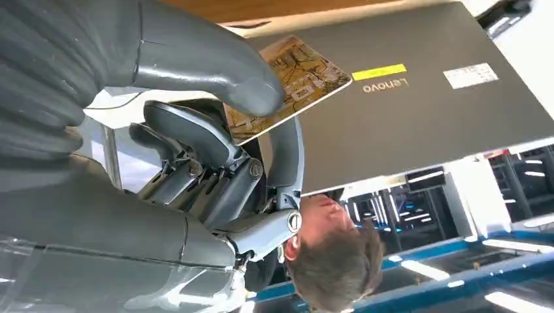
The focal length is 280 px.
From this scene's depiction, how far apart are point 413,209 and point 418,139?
448.1cm

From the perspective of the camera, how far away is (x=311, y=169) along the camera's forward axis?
33.5 centimetres

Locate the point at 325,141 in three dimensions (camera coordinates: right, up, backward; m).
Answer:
(0.059, 0.022, -0.351)

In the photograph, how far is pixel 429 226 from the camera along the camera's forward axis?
168.40 inches

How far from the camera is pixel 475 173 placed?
4.257 m

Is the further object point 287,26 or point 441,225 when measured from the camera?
point 441,225

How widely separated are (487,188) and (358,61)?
492.3cm

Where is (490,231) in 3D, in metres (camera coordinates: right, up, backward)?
(3.164, -1.079, -4.141)

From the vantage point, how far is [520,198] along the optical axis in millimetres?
4225

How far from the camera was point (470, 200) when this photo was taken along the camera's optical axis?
420.2 cm

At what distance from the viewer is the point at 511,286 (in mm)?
3648

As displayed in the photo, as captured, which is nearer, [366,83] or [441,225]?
[366,83]

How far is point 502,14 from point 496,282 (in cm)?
443.6

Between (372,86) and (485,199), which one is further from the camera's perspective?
(485,199)

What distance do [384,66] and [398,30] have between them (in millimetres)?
80

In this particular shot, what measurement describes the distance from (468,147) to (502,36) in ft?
1.300

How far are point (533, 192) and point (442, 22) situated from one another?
5298 mm

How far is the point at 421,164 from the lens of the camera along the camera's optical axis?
334 millimetres

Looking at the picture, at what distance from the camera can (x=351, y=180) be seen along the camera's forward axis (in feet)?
1.076

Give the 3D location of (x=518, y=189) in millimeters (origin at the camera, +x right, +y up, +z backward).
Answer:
(3663, -471, -4246)

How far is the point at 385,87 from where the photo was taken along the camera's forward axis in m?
0.386
